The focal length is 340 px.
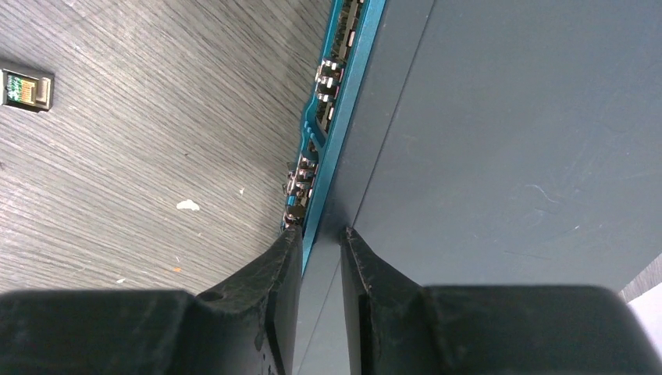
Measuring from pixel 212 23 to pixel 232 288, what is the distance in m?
0.100

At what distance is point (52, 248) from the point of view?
0.529ft

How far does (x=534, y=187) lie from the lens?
6.57 inches

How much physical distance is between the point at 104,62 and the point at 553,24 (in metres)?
0.163

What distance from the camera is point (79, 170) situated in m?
0.143

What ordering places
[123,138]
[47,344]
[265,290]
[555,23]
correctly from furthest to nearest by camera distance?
[123,138]
[555,23]
[265,290]
[47,344]

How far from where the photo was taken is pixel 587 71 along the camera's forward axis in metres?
0.134

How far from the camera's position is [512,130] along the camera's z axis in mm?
141

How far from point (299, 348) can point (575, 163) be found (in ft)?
0.578

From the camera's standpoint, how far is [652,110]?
0.158 meters

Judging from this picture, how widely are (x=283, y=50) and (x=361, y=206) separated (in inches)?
2.85

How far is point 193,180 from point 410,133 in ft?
0.337

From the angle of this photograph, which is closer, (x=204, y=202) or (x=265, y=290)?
(x=265, y=290)

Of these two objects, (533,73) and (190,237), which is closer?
(533,73)

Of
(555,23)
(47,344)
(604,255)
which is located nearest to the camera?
(47,344)

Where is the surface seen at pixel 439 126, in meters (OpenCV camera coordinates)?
(0.043, -0.025, 0.129)

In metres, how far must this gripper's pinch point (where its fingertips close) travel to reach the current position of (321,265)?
0.018

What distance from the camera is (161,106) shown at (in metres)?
0.138

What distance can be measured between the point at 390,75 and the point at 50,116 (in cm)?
12.9

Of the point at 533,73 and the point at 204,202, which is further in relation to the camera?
the point at 204,202

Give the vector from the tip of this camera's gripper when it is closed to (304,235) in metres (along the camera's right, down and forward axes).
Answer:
(-0.006, 0.001, -0.004)

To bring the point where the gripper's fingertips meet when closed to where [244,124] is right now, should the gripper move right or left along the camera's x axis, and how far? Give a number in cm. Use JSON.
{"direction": "left", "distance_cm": 3.4}

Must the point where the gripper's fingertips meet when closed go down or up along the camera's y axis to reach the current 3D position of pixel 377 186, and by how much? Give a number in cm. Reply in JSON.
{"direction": "up", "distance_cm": 2.0}

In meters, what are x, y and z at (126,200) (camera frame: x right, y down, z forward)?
(-0.094, 0.004, 0.158)

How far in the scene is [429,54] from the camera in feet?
0.368

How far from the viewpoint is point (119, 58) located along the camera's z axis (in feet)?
0.406

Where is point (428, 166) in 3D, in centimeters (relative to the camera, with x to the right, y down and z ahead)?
(4.2, -1.1, 13.9)
